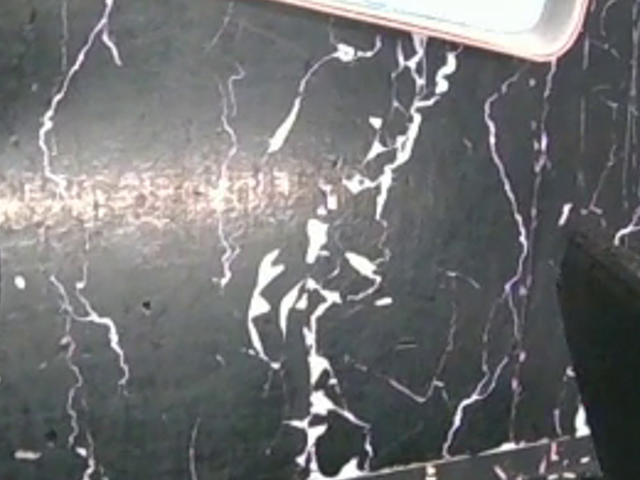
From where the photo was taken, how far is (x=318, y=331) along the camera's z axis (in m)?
0.33

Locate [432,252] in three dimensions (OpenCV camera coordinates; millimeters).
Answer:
(38, 4, 336)

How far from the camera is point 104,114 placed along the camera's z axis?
0.903 ft

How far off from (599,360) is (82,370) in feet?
0.64

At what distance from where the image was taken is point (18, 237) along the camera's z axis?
27.5 cm

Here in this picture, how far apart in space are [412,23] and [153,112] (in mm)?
84

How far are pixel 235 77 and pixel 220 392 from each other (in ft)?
0.33

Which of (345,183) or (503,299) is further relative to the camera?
(503,299)

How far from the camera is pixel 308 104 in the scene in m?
0.30

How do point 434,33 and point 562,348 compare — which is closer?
point 434,33

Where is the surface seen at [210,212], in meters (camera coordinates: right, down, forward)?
(-0.034, -0.009, 0.297)

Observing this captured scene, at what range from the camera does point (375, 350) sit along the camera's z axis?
337mm

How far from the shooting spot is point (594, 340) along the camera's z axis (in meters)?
0.14

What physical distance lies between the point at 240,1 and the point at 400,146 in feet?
0.24

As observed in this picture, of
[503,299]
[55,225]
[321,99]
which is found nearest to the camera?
[55,225]

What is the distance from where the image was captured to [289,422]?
12.99 inches

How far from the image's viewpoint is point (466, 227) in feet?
1.11

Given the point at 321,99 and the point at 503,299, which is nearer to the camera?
the point at 321,99

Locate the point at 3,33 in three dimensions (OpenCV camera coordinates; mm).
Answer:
(-87, -57, 257)

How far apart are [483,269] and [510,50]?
0.08 meters

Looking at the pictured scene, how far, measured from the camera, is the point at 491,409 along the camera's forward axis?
366 mm

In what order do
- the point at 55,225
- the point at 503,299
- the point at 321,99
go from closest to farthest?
the point at 55,225 < the point at 321,99 < the point at 503,299
